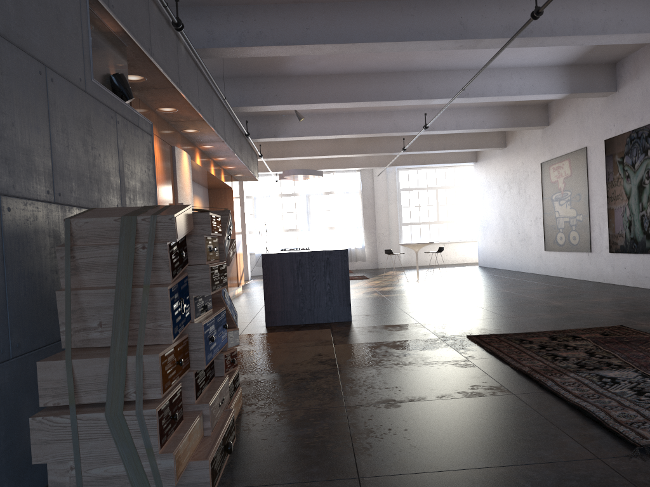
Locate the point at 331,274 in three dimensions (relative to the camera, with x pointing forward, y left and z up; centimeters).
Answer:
(745, 24, -24)

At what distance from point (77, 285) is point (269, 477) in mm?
1201

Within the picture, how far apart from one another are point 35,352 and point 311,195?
1872 centimetres

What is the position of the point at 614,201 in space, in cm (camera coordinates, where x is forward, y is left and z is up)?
(1029, -486, 99)

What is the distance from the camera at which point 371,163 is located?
1844 centimetres

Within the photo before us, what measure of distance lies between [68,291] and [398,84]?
27.5 ft

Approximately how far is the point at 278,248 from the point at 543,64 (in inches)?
510

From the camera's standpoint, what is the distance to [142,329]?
221 cm

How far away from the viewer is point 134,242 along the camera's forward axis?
2343 mm

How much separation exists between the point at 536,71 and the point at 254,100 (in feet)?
16.3

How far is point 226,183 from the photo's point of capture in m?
12.0

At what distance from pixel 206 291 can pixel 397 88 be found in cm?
781

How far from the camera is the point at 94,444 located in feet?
6.87

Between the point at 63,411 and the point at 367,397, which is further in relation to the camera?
the point at 367,397

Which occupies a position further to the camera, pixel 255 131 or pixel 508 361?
pixel 255 131

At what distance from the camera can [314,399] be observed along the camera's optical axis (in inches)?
150

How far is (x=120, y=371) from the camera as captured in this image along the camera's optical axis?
2147 mm

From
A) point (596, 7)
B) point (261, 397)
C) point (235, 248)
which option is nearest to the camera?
point (235, 248)

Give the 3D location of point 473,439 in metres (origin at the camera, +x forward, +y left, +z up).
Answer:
(2.90, -0.64, -0.95)

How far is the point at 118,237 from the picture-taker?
2.40 meters

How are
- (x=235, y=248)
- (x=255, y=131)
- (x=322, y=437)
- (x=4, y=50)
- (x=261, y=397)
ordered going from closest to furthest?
(x=4, y=50) → (x=322, y=437) → (x=235, y=248) → (x=261, y=397) → (x=255, y=131)

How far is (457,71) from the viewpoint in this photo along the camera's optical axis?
32.3 ft

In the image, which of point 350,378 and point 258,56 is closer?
point 350,378
